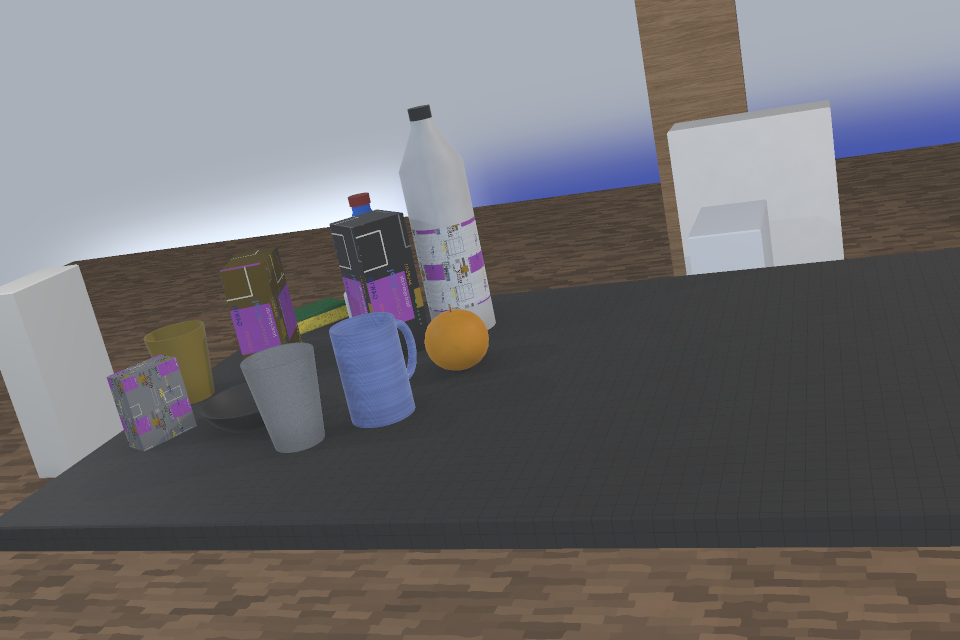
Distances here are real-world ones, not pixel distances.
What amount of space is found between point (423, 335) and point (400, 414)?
239 millimetres

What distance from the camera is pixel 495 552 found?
7.027 ft

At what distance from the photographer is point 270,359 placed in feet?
3.639

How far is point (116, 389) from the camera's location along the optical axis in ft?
3.808

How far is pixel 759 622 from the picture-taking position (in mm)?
1740

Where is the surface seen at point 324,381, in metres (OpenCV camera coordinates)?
(-0.203, 0.080, 1.286)

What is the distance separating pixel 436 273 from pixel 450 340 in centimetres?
16.8

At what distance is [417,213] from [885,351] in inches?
23.76

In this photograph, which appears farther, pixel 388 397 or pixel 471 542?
pixel 388 397

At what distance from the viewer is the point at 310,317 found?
5.006 ft

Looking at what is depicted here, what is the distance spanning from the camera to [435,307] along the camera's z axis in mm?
1348

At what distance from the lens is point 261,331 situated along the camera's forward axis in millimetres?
1315

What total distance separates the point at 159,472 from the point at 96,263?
20.491ft

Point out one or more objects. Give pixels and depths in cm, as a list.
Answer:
- box (380, 270): 127.8 cm

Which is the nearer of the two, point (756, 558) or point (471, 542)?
point (471, 542)

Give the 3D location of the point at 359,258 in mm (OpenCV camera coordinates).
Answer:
(-154, -79, 1263)

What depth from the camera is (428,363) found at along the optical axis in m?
1.273

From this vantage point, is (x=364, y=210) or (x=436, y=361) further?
(x=364, y=210)
